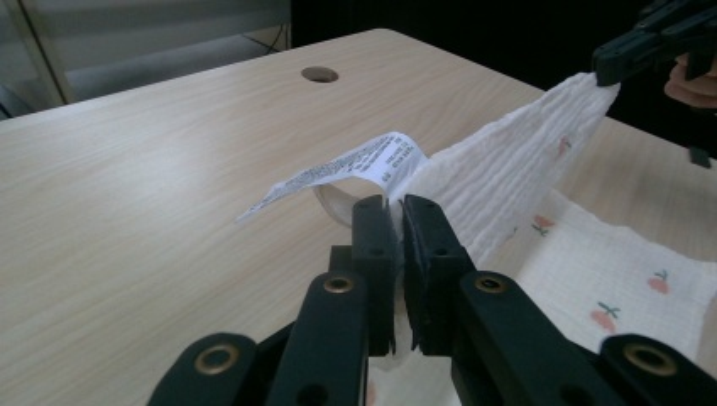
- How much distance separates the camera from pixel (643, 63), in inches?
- 10.2 in.
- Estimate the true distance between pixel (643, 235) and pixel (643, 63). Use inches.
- 6.0 in.
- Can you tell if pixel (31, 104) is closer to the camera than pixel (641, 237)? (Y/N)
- N.
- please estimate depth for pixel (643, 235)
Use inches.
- 12.8 in.
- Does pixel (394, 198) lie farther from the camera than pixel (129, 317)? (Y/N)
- N.
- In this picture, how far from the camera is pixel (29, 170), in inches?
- 11.1 in.
